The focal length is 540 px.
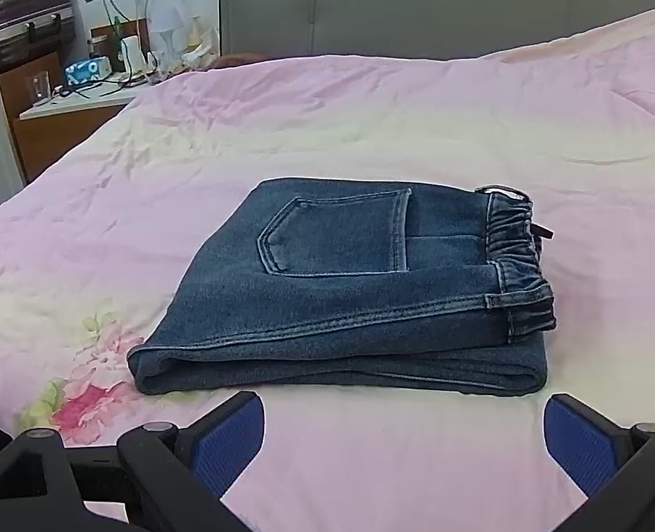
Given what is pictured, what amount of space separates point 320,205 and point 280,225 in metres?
0.045

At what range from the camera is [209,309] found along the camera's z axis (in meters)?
0.432

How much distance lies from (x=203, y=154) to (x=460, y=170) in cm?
39.5

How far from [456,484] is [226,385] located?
0.624 feet

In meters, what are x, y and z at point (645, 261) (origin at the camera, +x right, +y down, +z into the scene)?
(0.320, -0.005, 0.482)

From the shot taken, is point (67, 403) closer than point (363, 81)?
Yes

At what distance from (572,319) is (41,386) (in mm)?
465

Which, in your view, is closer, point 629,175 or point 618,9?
point 629,175

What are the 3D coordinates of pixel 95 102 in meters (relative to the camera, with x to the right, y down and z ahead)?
(-0.695, -0.474, 1.446)

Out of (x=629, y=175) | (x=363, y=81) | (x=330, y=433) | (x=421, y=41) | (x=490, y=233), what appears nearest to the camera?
(x=330, y=433)

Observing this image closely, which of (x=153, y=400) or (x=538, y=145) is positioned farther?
(x=538, y=145)

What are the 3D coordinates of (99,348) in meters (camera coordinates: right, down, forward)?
(-0.205, 0.072, 0.449)

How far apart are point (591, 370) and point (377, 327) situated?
173mm

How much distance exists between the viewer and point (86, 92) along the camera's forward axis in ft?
5.188

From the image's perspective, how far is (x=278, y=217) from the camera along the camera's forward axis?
52.6cm

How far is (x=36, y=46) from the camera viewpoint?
1614mm

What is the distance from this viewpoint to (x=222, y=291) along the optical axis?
440mm

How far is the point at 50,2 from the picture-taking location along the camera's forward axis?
1647 millimetres

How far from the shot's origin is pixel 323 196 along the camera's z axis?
1.780 feet

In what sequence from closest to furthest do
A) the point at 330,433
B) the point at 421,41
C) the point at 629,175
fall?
1. the point at 330,433
2. the point at 629,175
3. the point at 421,41

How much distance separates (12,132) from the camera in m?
1.591

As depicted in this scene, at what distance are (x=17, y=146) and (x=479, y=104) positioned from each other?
5.040ft

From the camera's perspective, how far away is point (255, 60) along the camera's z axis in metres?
1.360
